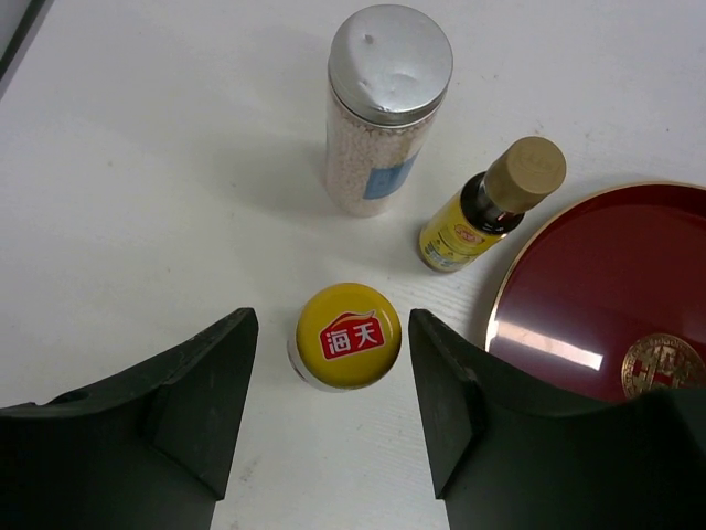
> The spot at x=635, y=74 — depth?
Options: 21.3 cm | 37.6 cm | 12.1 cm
37.6 cm
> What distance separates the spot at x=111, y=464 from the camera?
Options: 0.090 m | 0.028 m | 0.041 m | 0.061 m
0.061 m
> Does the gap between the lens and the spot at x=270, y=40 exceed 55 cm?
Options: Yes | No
No
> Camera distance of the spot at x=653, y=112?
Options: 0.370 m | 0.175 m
0.370 m
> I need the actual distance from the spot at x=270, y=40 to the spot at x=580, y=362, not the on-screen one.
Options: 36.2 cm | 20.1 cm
36.2 cm
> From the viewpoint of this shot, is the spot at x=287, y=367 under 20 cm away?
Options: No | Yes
No
